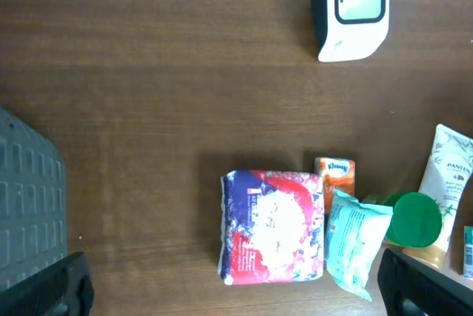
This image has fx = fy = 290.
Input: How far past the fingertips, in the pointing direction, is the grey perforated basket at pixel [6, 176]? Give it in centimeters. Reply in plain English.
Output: Around 14.2 cm to go.
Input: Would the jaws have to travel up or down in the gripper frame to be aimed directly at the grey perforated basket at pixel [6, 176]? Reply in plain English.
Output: You'd move down.
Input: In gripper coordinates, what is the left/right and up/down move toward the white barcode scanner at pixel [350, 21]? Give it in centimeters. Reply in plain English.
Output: Go 15.1 cm right and 7.1 cm up.
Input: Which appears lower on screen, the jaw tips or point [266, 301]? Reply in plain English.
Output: In the picture, point [266, 301] appears lower than the jaw tips.
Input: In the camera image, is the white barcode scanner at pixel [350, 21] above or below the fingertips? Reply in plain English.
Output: In the camera image, the white barcode scanner at pixel [350, 21] is above the fingertips.
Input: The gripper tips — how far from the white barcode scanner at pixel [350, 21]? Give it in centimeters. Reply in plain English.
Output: Close to 39.8 cm.
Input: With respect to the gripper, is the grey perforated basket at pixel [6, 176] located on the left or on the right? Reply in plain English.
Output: Left.
